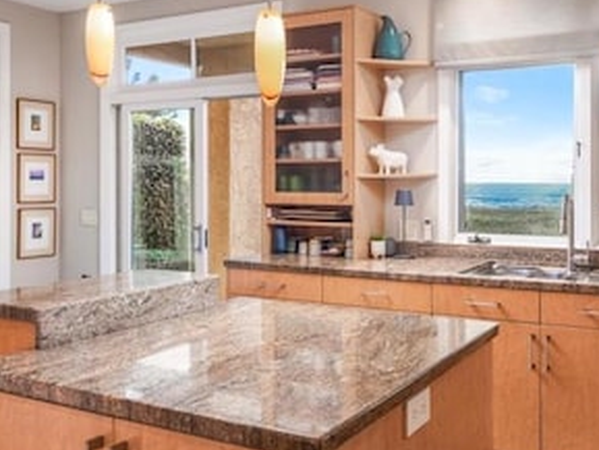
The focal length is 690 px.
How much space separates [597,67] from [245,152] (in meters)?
2.64

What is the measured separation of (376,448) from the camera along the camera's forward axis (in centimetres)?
142

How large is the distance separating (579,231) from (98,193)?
140 inches

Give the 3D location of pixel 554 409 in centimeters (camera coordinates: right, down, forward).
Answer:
(109, 79, 281)

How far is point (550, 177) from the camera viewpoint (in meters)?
3.65

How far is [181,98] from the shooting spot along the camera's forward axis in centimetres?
502

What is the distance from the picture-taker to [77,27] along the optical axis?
5.60 m

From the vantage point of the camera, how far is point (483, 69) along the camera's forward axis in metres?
3.85

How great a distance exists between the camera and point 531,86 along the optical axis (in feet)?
12.2

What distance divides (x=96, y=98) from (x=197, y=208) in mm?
1258

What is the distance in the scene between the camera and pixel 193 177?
16.4 ft

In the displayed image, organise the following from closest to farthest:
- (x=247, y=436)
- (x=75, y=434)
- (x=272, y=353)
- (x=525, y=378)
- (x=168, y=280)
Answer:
(x=247, y=436)
(x=75, y=434)
(x=272, y=353)
(x=168, y=280)
(x=525, y=378)

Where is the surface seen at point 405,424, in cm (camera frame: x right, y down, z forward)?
(24, 45, 153)

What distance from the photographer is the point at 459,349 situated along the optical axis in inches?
70.1

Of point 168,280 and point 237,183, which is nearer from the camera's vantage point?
point 168,280

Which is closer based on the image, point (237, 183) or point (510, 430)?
point (510, 430)

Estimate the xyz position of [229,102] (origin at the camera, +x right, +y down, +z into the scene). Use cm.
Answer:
(-48, -86, 503)

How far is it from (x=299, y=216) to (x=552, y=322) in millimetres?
1754

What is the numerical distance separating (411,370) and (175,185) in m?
3.76

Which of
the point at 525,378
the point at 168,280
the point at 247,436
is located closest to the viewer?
the point at 247,436

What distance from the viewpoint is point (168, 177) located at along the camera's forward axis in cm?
517

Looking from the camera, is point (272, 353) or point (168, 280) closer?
point (272, 353)

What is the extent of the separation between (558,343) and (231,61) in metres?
2.96
